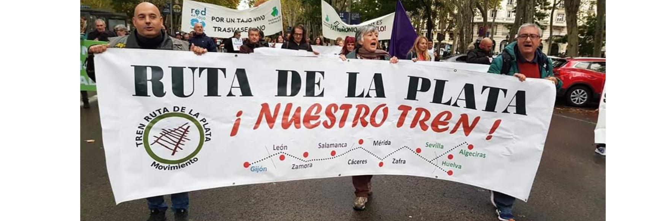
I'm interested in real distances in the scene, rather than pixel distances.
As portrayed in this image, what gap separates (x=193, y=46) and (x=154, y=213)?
1358 mm

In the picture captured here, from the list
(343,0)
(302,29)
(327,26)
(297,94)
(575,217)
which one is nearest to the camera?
(297,94)

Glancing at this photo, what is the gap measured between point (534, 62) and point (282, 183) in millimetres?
2667

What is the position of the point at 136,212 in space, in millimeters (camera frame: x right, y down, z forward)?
(-1610, 859, 3477)

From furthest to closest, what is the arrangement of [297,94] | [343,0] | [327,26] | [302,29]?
1. [343,0]
2. [327,26]
3. [302,29]
4. [297,94]

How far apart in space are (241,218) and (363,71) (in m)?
1.59

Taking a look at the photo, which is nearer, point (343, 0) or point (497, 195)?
point (497, 195)

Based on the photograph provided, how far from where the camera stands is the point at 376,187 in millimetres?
4235

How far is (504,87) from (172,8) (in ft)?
73.3

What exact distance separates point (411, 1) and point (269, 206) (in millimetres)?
22386

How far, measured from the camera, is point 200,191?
403 centimetres

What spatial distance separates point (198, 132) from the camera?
2.82 m

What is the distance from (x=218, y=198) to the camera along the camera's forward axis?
3845 millimetres

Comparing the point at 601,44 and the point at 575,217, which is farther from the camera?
the point at 601,44

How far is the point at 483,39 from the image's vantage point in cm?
796

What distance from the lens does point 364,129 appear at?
3.13 metres

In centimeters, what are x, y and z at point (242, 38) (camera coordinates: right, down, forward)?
(-254, -214, 1220)

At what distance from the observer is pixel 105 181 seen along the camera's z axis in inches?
168

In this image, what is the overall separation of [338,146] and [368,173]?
359 millimetres

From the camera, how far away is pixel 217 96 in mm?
2824

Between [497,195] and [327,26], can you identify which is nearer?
[497,195]

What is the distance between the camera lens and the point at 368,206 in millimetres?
3710

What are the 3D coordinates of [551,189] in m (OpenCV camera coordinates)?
(2.43, 0.86, 4.28)
